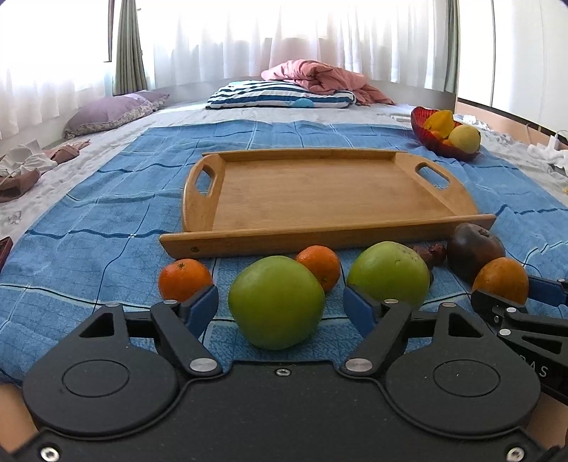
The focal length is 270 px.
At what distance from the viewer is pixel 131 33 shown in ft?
3.703

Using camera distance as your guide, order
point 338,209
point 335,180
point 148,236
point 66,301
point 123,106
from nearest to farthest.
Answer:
point 66,301 < point 148,236 < point 338,209 < point 335,180 < point 123,106

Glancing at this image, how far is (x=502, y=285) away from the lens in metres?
0.143

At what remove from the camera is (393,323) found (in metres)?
0.080

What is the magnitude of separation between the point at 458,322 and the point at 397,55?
195.2 cm

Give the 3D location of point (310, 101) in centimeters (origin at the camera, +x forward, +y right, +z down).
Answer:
(109.7, 12.1, -55.0)

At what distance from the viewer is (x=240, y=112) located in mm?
1018

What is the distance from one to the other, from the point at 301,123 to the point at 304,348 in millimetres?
629

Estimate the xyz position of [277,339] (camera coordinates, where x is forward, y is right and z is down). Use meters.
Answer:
(0.140, -0.004, 0.065)

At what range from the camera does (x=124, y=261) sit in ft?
0.732

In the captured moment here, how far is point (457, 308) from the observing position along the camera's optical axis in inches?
3.19

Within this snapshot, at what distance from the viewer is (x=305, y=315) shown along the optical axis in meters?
0.142

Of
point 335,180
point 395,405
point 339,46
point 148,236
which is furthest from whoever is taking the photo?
point 339,46

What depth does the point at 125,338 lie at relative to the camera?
0.067m

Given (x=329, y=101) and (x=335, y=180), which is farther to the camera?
(x=329, y=101)

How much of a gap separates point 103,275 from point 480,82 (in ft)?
6.235

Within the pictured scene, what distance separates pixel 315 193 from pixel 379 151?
0.204 metres

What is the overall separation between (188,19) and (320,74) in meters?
1.017

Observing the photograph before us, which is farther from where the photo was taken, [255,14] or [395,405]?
[255,14]

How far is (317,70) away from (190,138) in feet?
2.548

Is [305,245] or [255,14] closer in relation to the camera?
[305,245]

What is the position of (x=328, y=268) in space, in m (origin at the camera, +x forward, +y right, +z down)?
(0.188, 0.033, 0.032)

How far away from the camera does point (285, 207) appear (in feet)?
1.002
